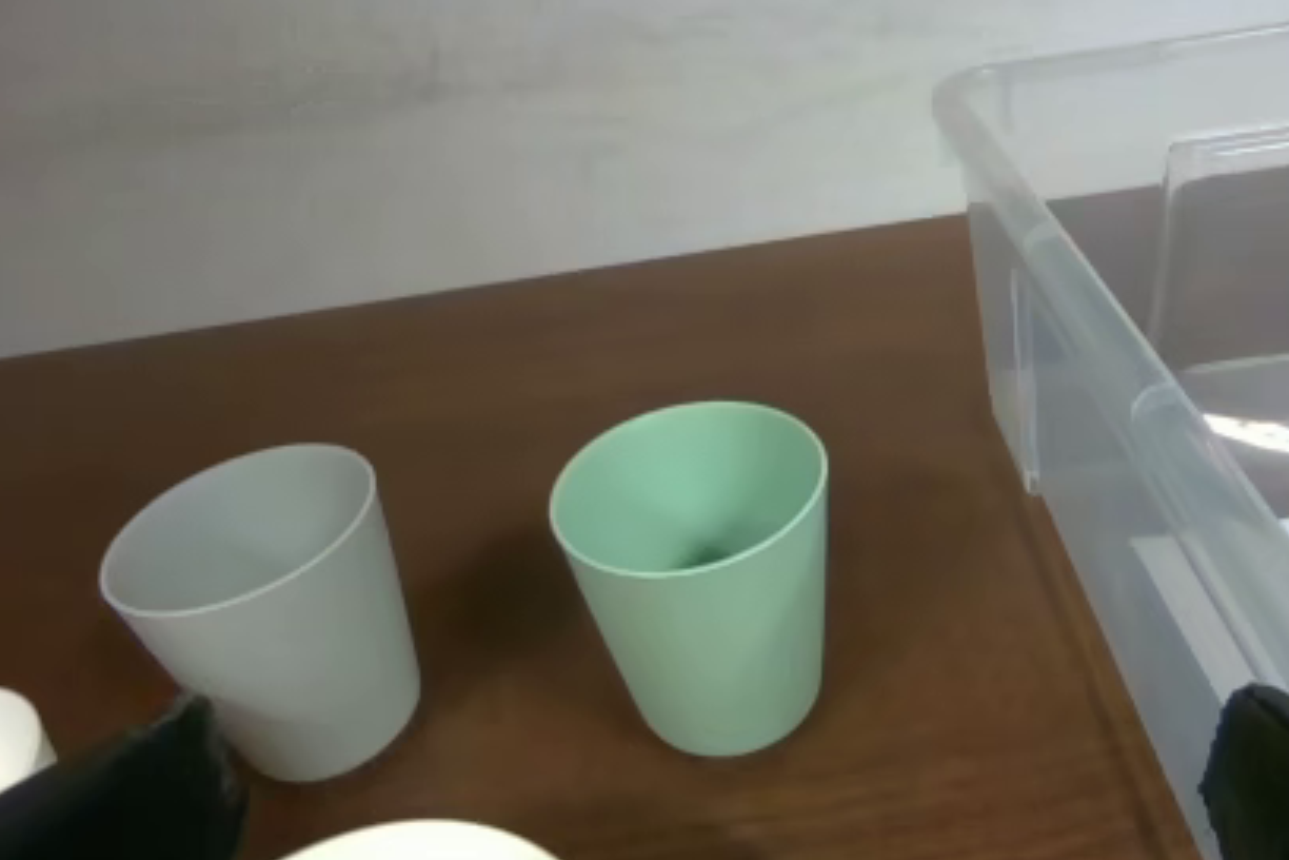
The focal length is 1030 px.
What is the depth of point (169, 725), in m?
0.09
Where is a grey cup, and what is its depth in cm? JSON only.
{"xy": [273, 605], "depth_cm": 27.0}
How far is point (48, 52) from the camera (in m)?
0.57
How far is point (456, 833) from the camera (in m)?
0.24
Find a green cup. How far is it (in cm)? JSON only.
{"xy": [699, 573], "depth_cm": 25.0}
